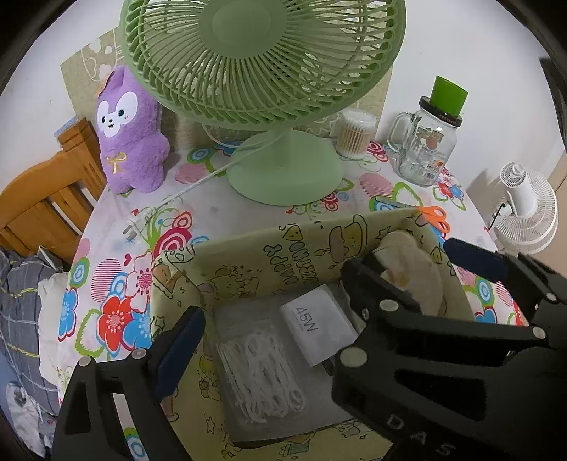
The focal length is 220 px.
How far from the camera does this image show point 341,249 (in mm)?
157

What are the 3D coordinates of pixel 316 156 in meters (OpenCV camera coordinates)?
(0.045, -0.134, 0.299)

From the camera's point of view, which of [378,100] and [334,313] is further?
[378,100]

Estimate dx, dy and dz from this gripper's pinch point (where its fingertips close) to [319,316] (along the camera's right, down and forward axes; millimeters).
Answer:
(27, 19, 35)

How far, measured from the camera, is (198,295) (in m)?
0.155

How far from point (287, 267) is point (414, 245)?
0.313 feet

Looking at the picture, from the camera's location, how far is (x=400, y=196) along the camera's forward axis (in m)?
0.293

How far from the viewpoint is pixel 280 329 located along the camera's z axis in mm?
178

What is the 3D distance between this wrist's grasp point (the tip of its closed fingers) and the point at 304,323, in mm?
44

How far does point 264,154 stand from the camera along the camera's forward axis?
0.933 feet

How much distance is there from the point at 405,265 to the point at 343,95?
139 mm

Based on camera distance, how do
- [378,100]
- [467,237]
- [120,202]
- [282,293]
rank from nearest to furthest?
[282,293] → [467,237] → [120,202] → [378,100]

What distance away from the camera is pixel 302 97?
0.431ft

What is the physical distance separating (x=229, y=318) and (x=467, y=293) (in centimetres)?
29.1

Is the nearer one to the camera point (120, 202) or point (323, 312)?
point (323, 312)

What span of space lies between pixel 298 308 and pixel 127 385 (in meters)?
0.136

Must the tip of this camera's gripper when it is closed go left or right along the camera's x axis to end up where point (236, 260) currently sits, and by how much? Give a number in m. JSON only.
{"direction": "left", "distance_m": 0.031}

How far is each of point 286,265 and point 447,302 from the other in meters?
0.122

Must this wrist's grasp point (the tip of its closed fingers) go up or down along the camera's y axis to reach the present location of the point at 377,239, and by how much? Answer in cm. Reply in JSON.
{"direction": "up", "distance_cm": 4.1}

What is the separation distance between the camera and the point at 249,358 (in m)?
0.159

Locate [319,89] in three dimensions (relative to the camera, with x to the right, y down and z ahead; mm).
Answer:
(23, -113, 124)

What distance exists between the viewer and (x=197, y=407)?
0.097 meters

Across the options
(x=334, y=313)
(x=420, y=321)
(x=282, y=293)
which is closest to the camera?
(x=420, y=321)

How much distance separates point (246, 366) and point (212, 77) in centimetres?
21.7

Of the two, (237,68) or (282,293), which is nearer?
(237,68)

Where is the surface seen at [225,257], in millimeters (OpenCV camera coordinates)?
(-38, 6, 132)

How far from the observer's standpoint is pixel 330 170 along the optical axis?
0.970ft
